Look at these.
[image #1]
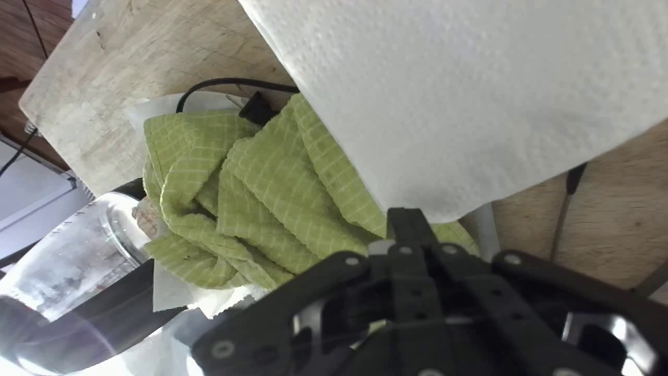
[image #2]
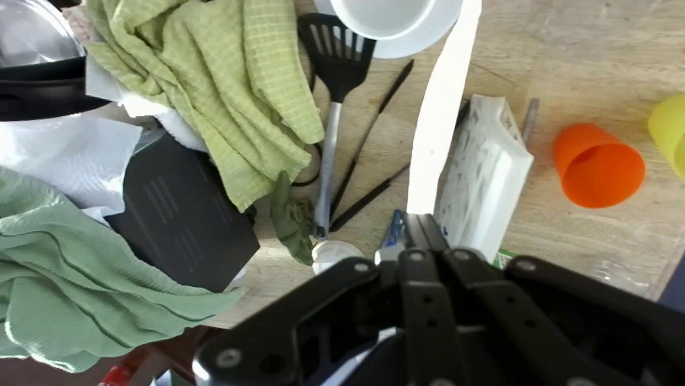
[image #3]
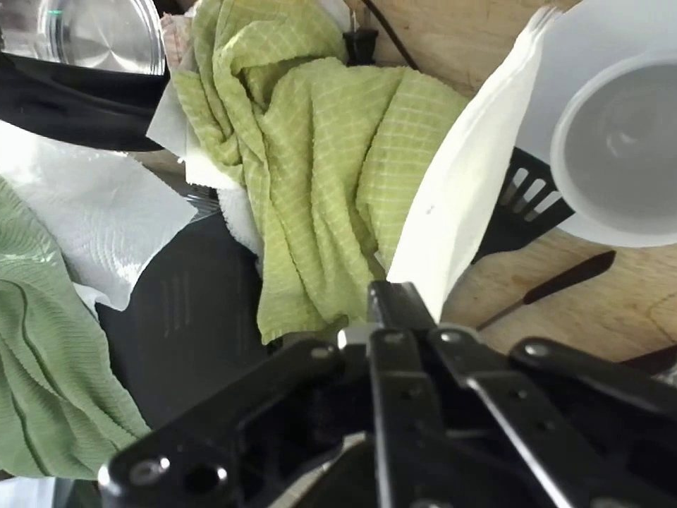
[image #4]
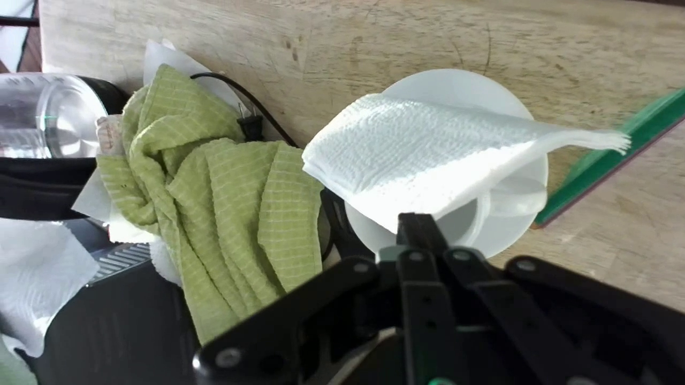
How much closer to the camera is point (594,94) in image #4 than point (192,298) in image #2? 6.5 inches
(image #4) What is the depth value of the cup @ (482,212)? 9.6 inches
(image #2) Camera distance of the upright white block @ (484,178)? 13.9 inches
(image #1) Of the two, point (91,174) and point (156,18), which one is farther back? point (91,174)
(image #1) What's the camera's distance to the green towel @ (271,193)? 11.8 inches
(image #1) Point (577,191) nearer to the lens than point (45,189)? yes
